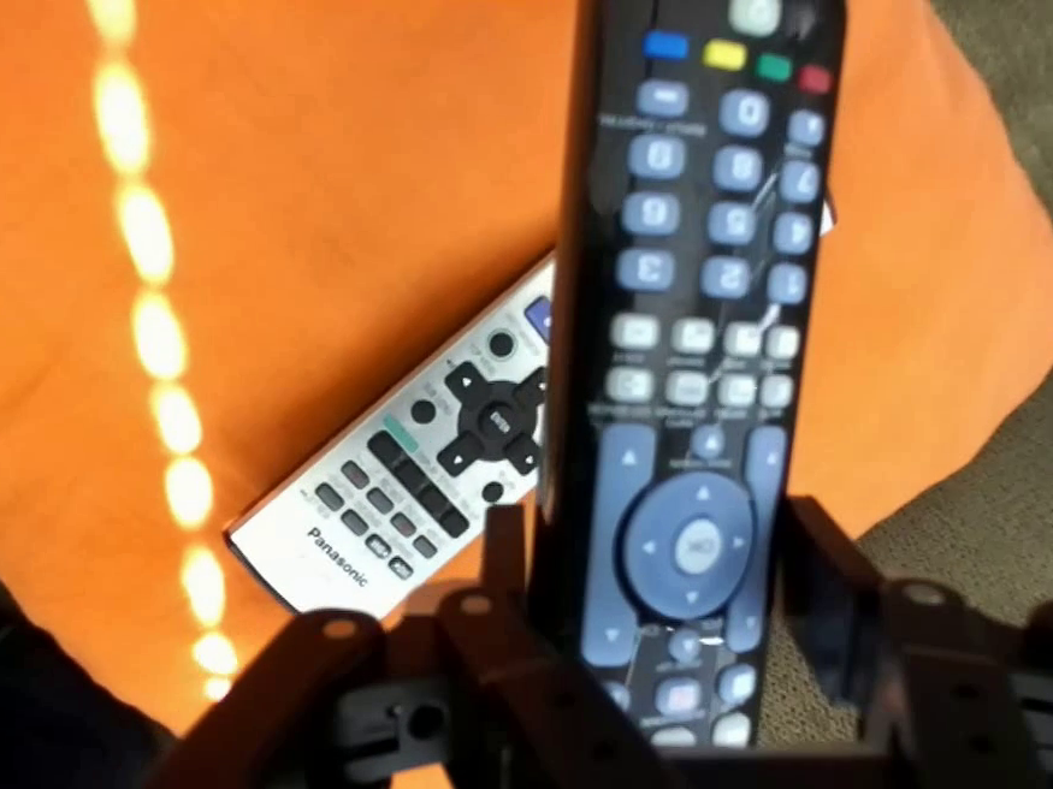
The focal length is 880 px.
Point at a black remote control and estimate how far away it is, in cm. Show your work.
Location: (704, 73)
Edges: (552, 354), (799, 378)
Size in the image = √((799 − 552)² + (378 − 354)²) = 248 px
Physical size ≈ 4.3 cm
Distance = focal length × physical size / size in the image = 880 × 4.3 / 248 = 15.3 cm
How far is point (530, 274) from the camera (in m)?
0.235
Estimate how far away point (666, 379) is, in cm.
14.8
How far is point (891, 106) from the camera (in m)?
0.266
